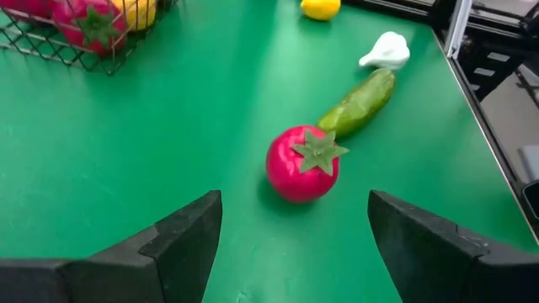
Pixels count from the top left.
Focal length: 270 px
What depth does the camera see the black basket located at <79, 45> at?
A: 32.1 centimetres B: 68.6 centimetres C: 146.2 centimetres D: 15.1 centimetres
A: 32.1 centimetres
How much left-right adjustment before the fingers are lined up with the black basket located at <79, 45>?
A: right by 24.0 centimetres B: left by 24.0 centimetres
B: left by 24.0 centimetres
Is the lemon located at <146, 17> rightward of where the gripper currently is?
A: Yes B: No
B: No
In the photo, does the tomato located at <304, 152> appear to the left of the hand?
A: No B: Yes
A: No
In the end effector's frame, what's the up/down move from the current aim to the lemon located at <146, 17>?
A: up by 10.5 centimetres B: down by 10.5 centimetres
A: up by 10.5 centimetres
How much approach distance remains between the fingertips and the tomato located at <304, 152>?
A: 25.0 centimetres B: 5.8 centimetres C: 12.0 centimetres D: 2.8 centimetres
C: 12.0 centimetres
Please tell me the depth of the lemon located at <146, 17> as seen from the camera.
A: 36.7 centimetres B: 110.5 centimetres C: 53.0 centimetres D: 76.6 centimetres
A: 36.7 centimetres
